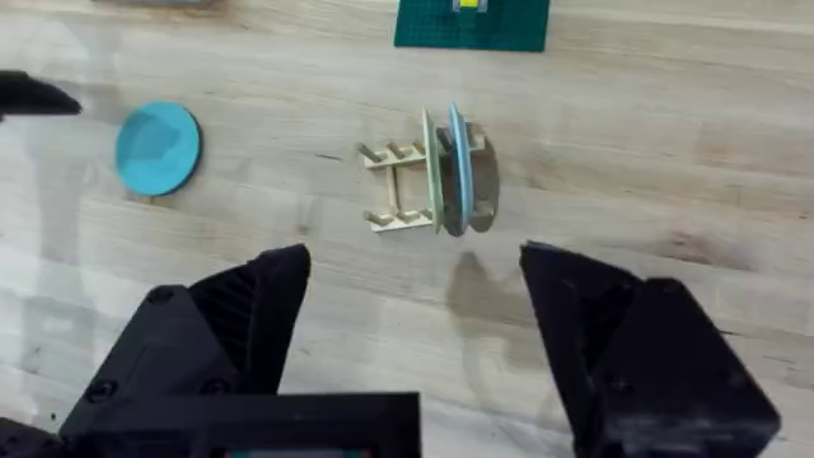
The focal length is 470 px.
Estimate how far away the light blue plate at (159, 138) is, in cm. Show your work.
True span ≈ 11.5 cm
Edges: (158, 102), (158, 195)
Span in pixels = 195 - 102 = 93 px
Distance from the camera = focal length * true span / span in pixels = 470 * 11.5 / 93 = 58.1 cm
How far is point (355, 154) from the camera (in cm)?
50.9
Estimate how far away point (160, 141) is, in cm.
55.8
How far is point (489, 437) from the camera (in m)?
0.449
